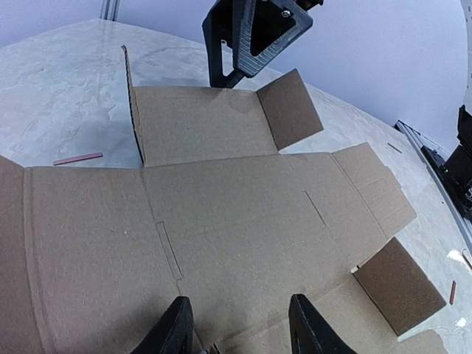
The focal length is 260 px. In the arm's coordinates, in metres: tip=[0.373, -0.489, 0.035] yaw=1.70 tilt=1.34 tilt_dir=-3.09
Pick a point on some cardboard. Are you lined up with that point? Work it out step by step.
Cardboard: at (395, 283)
Where the gripper would land if lowered straight down: (226, 321)
Error right in the picture: about 0.101 m
Error up in the picture: about 0.017 m
Picture right, in the arm's axes = (cos(yaw), sin(yaw)) = (cos(1.70), sin(1.70)) = (-0.129, 0.992)
Picture up, in the arm's axes = (-sin(yaw), cos(yaw)) = (-0.992, -0.129)
Move = error right * picture right + error up * picture up = 0.101 * (-0.129, 0.992) + 0.017 * (-0.992, -0.129) = (-0.030, 0.098) m
New position = tip + move = (0.373, -0.489) + (-0.030, 0.098) = (0.343, -0.391) m
Length of the move = sqrt((-0.030)^2 + 0.098^2) = 0.102 m
Lined up (within 0.02 m)? 0.102 >= 0.02, so no
